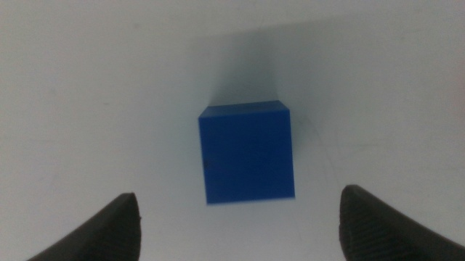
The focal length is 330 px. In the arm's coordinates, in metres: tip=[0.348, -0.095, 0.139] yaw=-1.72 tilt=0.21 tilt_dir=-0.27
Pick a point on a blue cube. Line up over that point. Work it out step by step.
Blue cube: pixel (245, 142)
Where the gripper would land: (237, 173)
Error right in the picture ≈ 0.006 m
Error up in the picture ≈ 0.017 m
Picture right, in the arm's axes = (cos(yaw), sin(yaw)) = (cos(-1.72), sin(-1.72)) = (-0.149, -0.989)
Picture up, in the arm's axes = (-sin(yaw), cos(yaw)) = (0.989, -0.149)
Move = error right · picture right + error up · picture up = 0.006 · (-0.149, -0.989) + 0.017 · (0.989, -0.149) = (0.016, -0.008) m
Target = tip + move = (0.348, -0.095) + (0.016, -0.008) = (0.364, -0.103) m
Length of the move = √(0.016² + (-0.008)²) = 0.018 m
Lined up already (within 0.02 m)? 0.018 < 0.02, so yes
